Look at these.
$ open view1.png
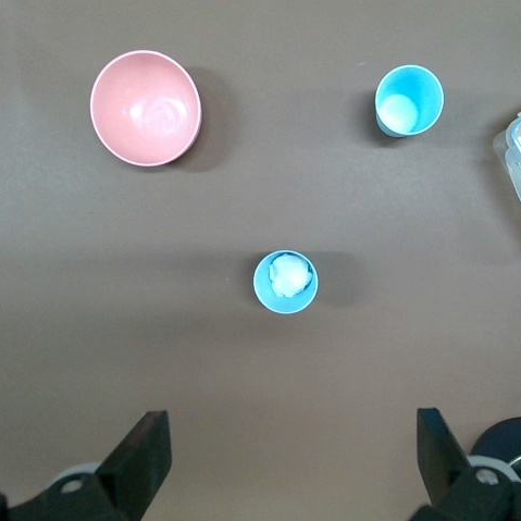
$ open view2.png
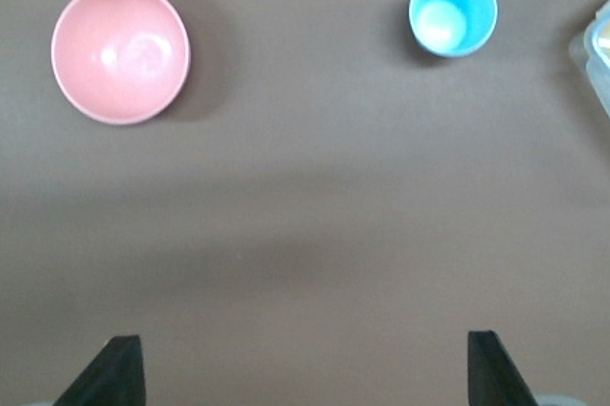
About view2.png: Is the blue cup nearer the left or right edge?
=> right
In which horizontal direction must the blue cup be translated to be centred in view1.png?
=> left
